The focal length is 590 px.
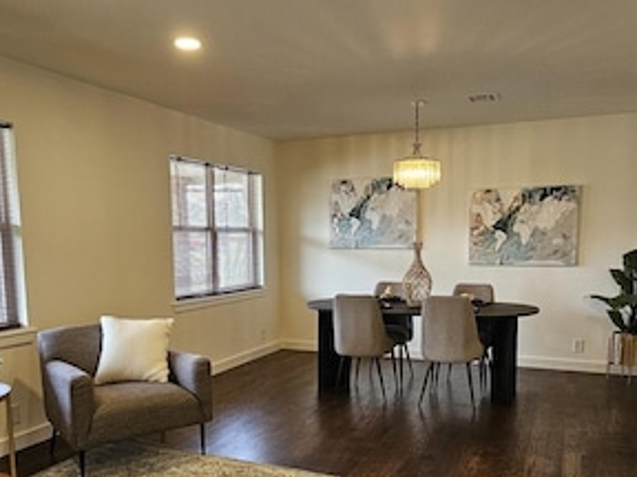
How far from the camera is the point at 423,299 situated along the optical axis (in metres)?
4.68

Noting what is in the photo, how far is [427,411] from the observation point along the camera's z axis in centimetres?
431

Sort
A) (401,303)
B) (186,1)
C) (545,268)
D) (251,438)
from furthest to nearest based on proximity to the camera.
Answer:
(545,268), (401,303), (251,438), (186,1)

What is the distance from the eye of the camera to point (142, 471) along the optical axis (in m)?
3.17

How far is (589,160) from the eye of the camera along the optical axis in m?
5.71

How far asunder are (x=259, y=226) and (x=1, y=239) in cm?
327

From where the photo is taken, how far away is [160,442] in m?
3.66

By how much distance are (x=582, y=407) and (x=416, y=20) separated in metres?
3.12

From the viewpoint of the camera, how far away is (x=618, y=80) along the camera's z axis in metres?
4.37

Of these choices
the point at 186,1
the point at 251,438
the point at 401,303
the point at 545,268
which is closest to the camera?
the point at 186,1

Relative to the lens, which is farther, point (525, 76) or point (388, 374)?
point (388, 374)

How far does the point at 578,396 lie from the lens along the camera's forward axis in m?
4.72

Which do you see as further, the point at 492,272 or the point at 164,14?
the point at 492,272

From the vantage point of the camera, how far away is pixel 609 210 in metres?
5.64

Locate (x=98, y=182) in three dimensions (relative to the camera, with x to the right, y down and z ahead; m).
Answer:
(-1.60, -0.38, 4.38)

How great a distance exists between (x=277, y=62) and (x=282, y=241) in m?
3.29

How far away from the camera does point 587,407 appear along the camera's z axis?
4406mm

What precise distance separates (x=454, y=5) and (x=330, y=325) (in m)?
2.83

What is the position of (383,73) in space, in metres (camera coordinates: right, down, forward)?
(0.45, -1.09, 4.18)

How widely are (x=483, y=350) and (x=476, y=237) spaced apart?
184cm

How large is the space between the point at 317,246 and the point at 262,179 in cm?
97

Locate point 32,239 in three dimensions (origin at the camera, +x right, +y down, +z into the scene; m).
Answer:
(-1.83, 0.03, 3.80)

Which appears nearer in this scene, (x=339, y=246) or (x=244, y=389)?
(x=244, y=389)
